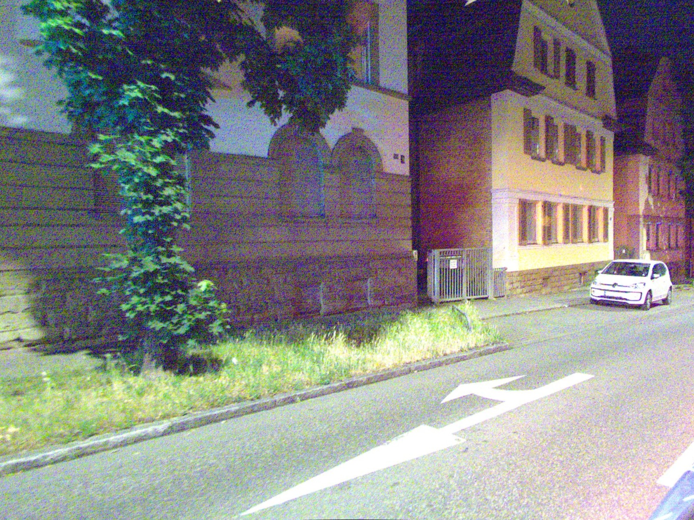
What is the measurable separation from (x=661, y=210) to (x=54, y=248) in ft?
94.8

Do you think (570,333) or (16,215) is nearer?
(16,215)

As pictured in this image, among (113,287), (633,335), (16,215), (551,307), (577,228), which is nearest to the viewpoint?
(113,287)

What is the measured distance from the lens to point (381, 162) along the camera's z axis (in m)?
10.4

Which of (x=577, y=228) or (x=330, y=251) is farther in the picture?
(x=577, y=228)

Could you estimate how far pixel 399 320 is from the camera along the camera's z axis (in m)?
7.57

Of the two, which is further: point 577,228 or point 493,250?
point 577,228

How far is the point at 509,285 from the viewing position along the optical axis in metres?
14.3

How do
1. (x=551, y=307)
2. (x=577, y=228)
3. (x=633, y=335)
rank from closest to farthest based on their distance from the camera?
1. (x=633, y=335)
2. (x=551, y=307)
3. (x=577, y=228)

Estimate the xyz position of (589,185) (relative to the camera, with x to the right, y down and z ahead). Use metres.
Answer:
(10.29, -3.05, 18.06)

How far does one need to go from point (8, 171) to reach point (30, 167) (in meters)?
0.26

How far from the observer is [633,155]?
74.2ft

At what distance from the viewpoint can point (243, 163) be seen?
815 cm

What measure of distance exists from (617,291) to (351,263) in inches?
347

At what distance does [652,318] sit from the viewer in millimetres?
10722

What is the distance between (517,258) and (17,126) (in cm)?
1345

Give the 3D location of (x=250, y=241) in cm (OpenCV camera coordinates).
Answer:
(-185, -35, 829)

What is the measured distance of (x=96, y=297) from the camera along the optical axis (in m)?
6.61

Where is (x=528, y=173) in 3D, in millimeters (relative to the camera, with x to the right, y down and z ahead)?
(6390, -2937, 14943)

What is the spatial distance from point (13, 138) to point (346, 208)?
6085mm

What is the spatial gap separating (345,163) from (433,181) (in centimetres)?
753

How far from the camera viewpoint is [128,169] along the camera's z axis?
14.5 feet

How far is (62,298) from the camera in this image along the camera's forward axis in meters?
6.36
